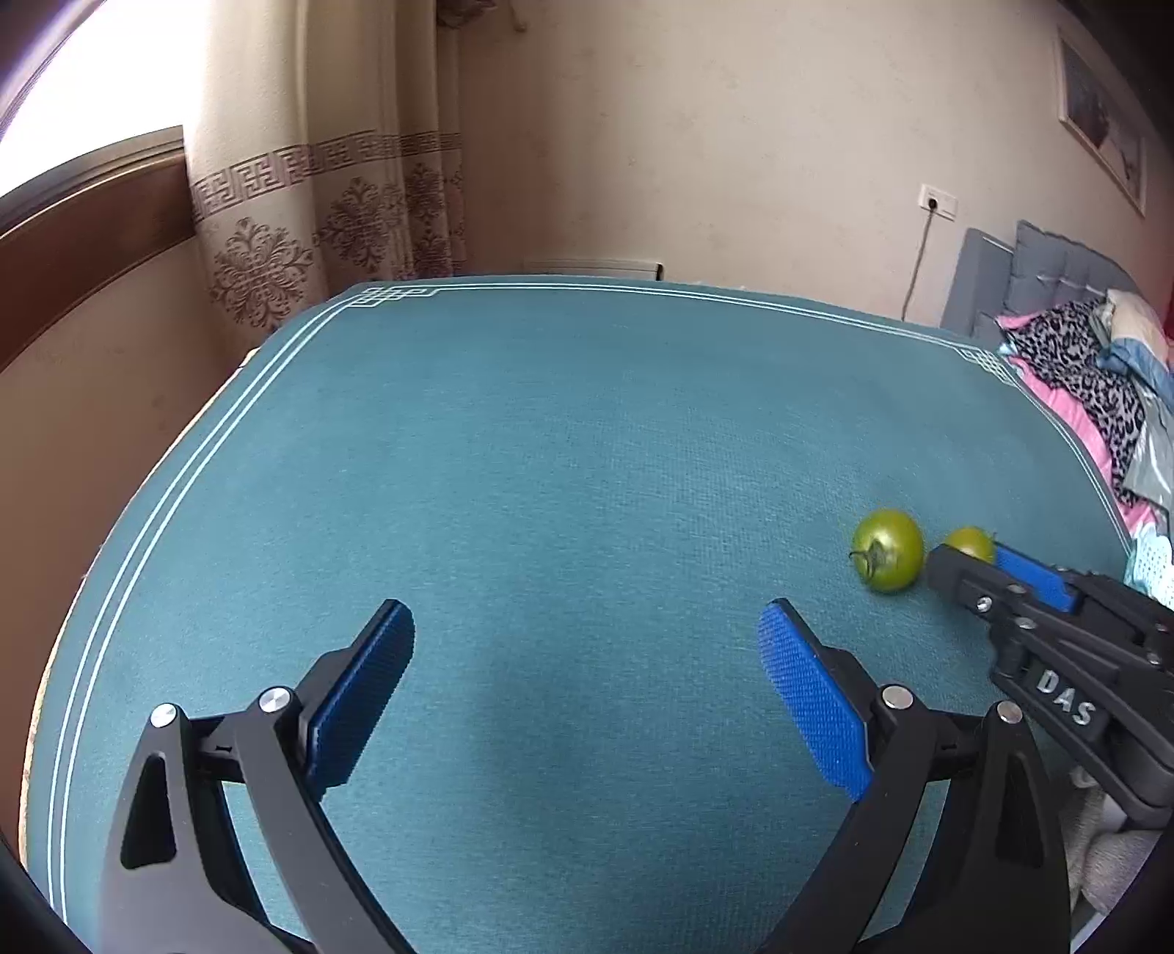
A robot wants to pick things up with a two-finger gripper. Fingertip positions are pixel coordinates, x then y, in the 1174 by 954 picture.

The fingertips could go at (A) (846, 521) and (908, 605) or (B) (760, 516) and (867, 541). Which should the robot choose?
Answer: A

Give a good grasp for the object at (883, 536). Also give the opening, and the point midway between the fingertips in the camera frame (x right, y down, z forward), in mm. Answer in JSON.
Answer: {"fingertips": [[838, 517], [924, 601]], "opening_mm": 59, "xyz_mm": [135, 35, 170]}

